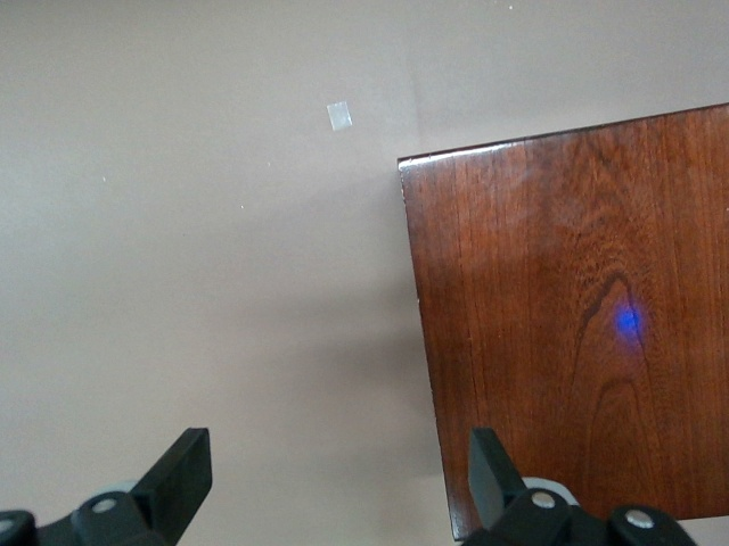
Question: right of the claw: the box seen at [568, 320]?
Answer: yes

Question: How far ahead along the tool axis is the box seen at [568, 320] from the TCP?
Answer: 18.8 centimeters

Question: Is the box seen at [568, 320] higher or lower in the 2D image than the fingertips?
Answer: higher

